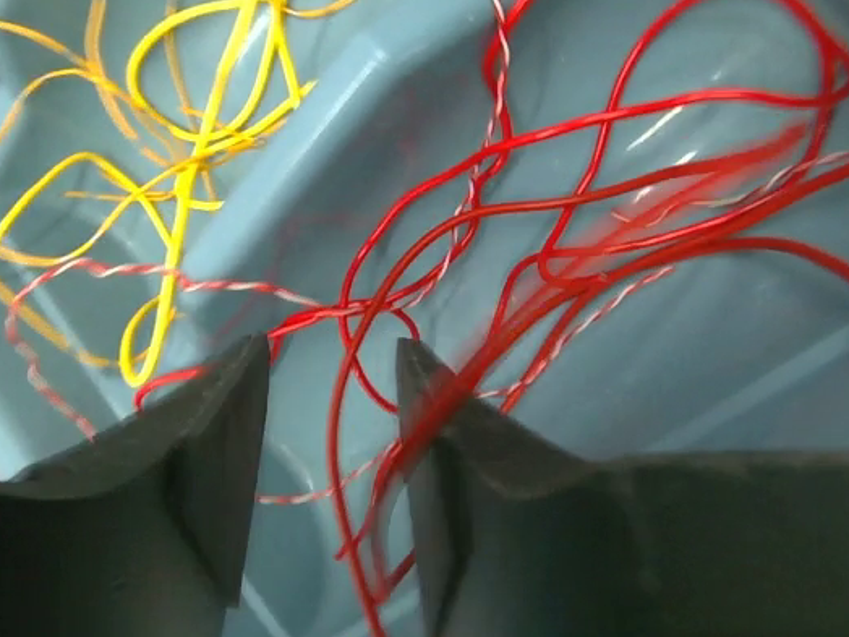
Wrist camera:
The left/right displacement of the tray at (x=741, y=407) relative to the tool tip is 120 mm to the right.
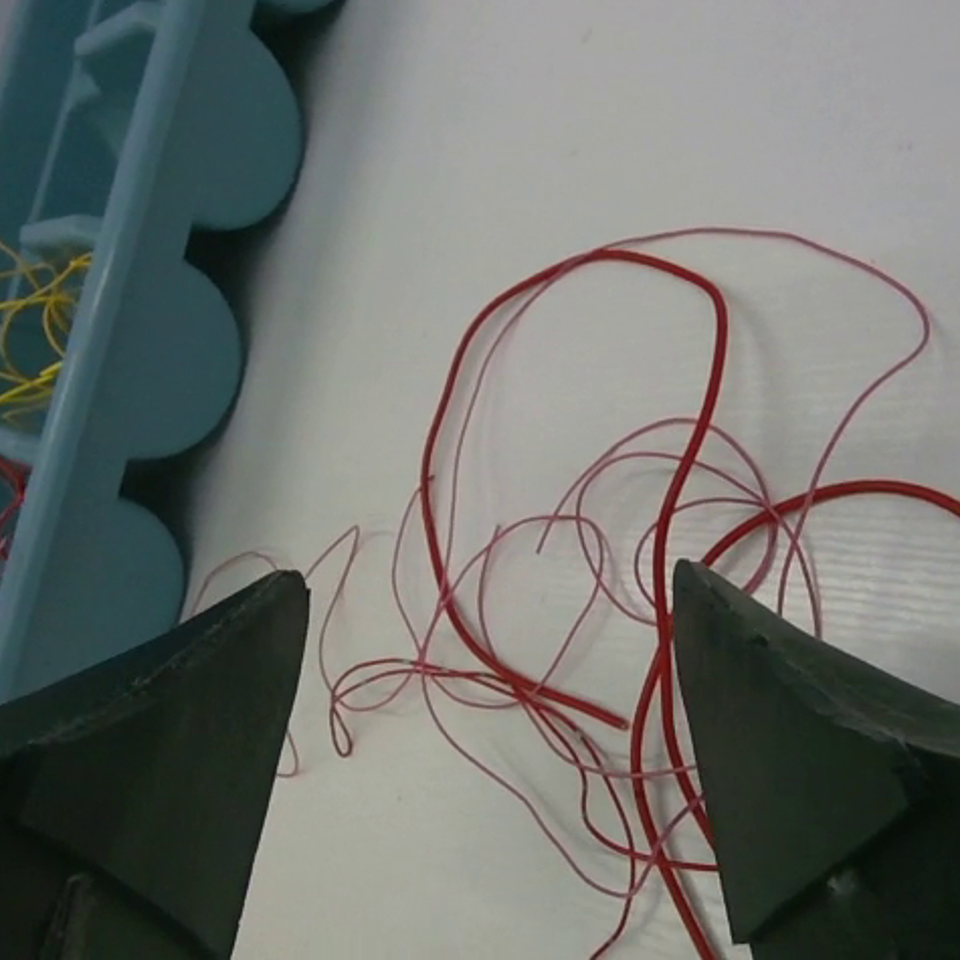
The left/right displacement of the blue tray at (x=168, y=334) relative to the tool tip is 156 mm to the left.
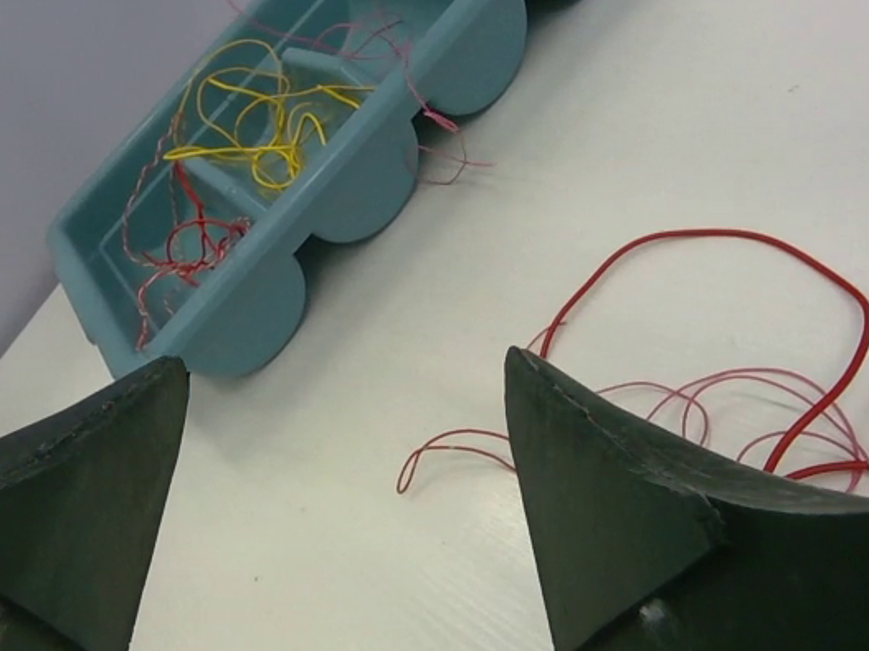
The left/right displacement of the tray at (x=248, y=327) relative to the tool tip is 68 mm to the left.
